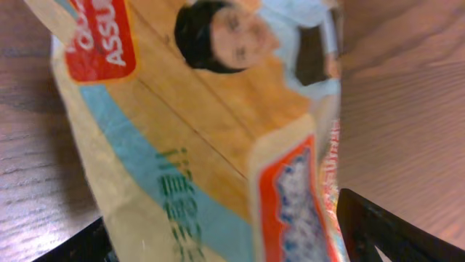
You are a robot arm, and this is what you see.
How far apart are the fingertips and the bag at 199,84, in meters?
0.057m in a straight line.
